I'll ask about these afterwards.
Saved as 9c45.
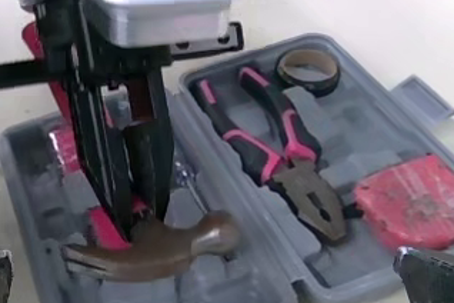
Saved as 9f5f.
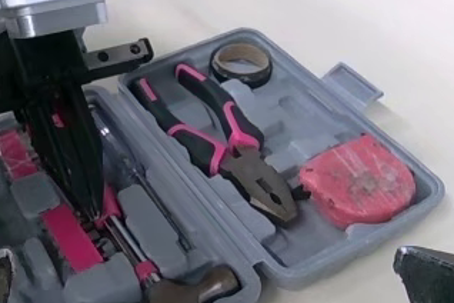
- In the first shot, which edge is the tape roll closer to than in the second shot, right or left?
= right
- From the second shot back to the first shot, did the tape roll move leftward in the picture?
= no
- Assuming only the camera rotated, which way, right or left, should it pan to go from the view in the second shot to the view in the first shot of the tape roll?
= left
